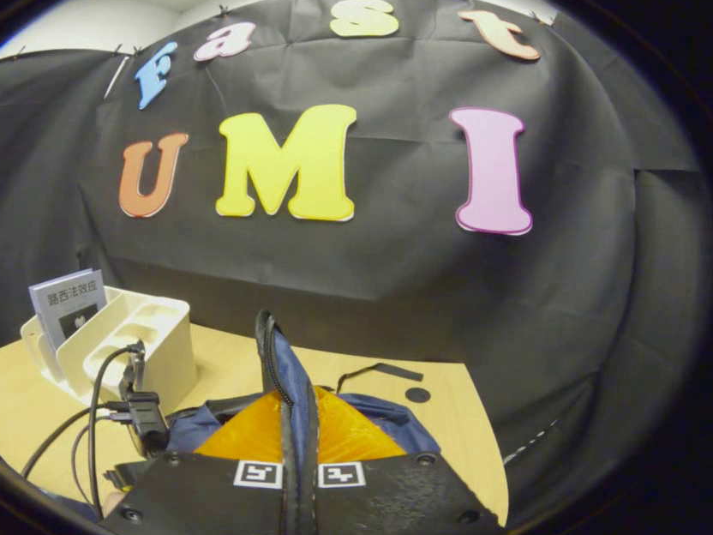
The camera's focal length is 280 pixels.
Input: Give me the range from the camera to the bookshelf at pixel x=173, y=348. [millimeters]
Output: Seen from the camera, the bookshelf at pixel x=173, y=348 lies at a depth of 370mm.
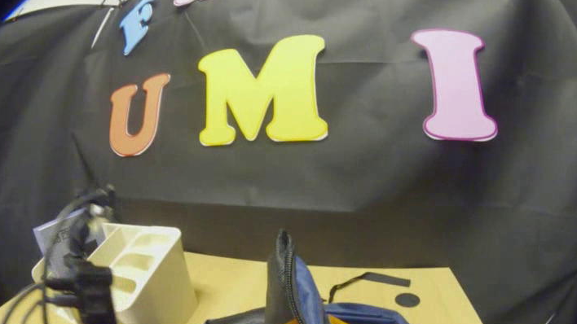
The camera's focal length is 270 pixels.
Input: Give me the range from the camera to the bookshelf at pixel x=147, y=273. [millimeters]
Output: Seen from the camera, the bookshelf at pixel x=147, y=273 lies at a depth of 344mm.
